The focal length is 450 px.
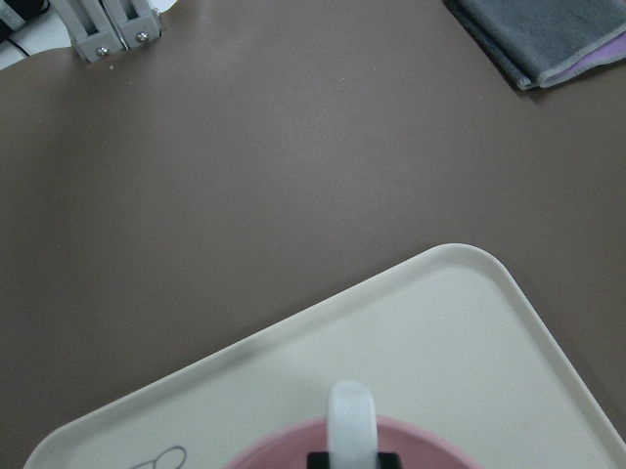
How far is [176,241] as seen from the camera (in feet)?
1.002

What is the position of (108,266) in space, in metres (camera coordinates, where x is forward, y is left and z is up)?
(0.300, 0.137, -0.022)

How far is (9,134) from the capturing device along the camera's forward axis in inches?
13.62

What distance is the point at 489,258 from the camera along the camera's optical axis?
28.7 centimetres

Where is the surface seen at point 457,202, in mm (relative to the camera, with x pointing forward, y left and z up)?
(313, -99, 21)

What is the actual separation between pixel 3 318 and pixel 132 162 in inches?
5.20

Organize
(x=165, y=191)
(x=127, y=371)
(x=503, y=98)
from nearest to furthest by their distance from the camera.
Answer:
(x=127, y=371)
(x=165, y=191)
(x=503, y=98)

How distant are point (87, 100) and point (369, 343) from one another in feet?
0.935

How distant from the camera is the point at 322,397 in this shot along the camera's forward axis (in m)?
0.261

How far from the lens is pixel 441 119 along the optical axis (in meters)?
0.341

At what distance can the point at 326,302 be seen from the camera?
27.8 centimetres

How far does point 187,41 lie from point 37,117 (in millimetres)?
133

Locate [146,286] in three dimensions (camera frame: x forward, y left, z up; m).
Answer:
(0.293, 0.109, -0.035)

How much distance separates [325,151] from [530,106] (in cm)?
16.2

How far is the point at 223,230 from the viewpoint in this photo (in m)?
0.308

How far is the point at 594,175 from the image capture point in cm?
32.0

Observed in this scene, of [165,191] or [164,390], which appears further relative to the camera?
[165,191]

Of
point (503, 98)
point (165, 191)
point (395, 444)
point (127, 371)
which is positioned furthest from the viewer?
point (503, 98)

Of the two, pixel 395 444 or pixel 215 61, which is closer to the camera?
pixel 395 444

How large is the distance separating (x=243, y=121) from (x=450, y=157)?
0.514 ft

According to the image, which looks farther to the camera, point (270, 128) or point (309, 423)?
point (270, 128)

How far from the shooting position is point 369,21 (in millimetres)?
382

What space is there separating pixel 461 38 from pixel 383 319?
0.809 ft
